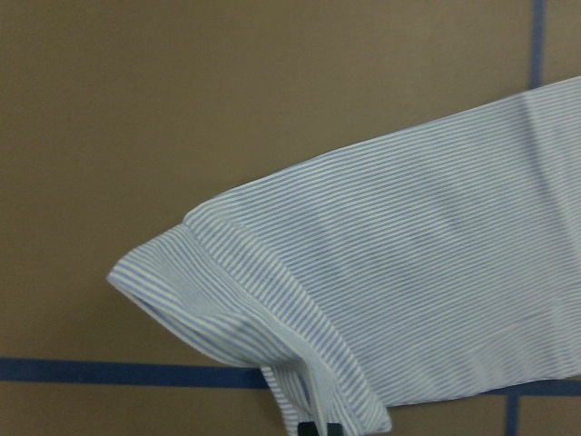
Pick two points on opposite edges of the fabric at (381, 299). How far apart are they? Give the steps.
Physical size ≈ 14.2 cm
Edge pixels: (336, 151), (413, 402)
Apparent size = √((413 - 336)² + (402 - 151)²) = 263 px
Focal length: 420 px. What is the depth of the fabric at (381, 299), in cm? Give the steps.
Depth = focal length · physical size / apparent size = 420 · 14.2 / 263 = 22.7 cm
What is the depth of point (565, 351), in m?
0.262
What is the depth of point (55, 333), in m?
0.189
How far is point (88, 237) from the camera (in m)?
0.197
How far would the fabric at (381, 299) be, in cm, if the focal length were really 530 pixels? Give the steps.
Depth = focal length · physical size / apparent size = 530 · 14.2 / 263 = 28.6 cm
